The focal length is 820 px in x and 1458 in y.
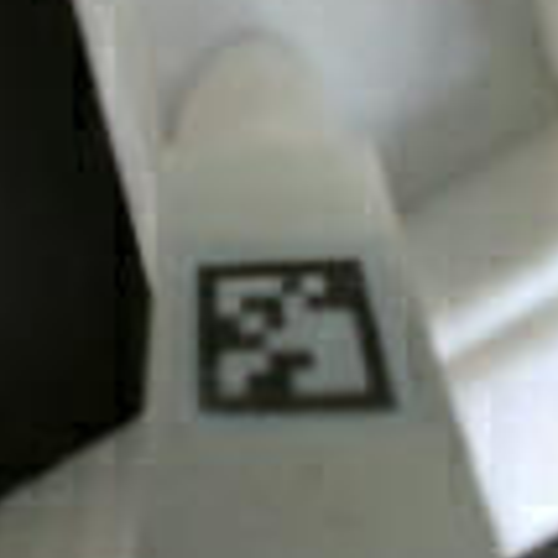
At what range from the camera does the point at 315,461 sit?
0.077m

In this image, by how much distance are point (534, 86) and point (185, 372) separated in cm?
8.9

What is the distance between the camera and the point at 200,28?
14.2 centimetres

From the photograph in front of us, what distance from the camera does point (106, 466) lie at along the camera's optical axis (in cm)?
15.3

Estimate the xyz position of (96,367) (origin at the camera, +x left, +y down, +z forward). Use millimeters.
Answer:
(35, 10, 155)

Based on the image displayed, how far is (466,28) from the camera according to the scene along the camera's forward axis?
146 mm

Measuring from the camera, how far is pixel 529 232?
13.4 centimetres

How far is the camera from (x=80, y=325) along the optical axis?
0.153 metres

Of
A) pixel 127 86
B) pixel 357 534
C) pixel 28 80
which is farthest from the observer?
pixel 28 80

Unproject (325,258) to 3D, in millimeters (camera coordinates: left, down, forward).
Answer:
(-6, -1, 99)

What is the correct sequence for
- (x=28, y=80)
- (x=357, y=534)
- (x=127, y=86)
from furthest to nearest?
(x=28, y=80)
(x=127, y=86)
(x=357, y=534)

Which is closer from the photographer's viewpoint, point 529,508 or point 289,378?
point 289,378

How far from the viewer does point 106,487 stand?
0.493ft

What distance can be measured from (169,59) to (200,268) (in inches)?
2.04

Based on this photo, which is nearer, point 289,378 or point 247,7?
point 289,378

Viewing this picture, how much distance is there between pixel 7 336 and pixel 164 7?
4.7cm

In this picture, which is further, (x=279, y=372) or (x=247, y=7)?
(x=247, y=7)

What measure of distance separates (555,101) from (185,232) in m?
0.079

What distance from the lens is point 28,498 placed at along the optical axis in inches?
6.20

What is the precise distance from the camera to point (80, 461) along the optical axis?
0.517 feet

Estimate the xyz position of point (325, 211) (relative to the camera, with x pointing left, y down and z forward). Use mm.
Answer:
(-6, -5, 105)

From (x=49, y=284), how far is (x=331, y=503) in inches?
3.59

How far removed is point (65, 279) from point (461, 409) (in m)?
0.071
